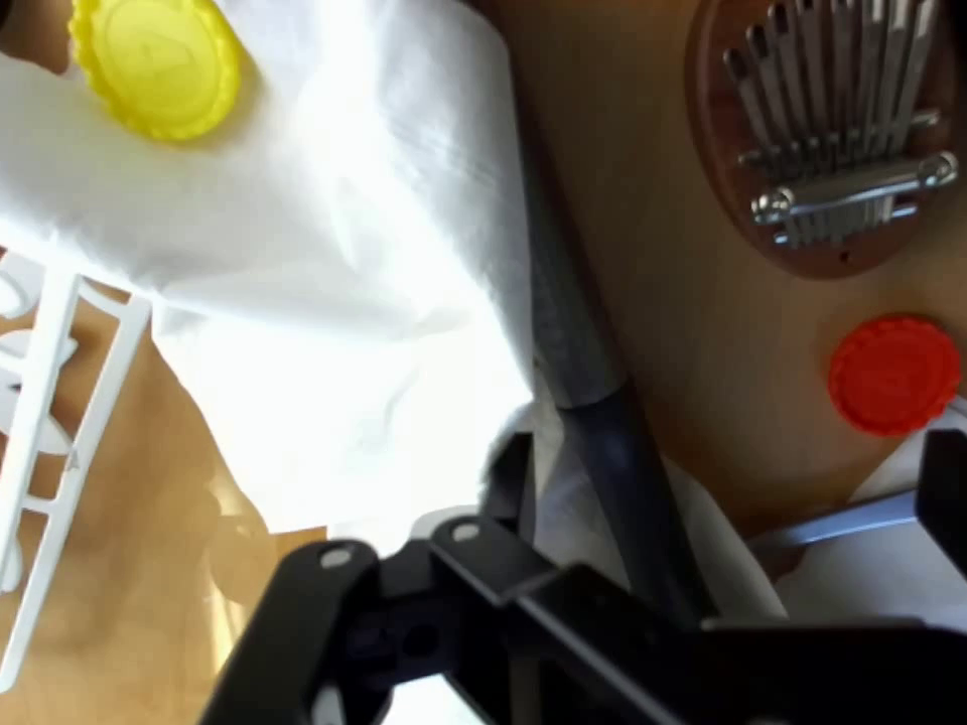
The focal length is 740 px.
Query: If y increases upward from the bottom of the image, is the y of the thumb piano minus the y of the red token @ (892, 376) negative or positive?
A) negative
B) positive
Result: B
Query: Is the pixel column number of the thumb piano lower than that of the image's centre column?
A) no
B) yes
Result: A
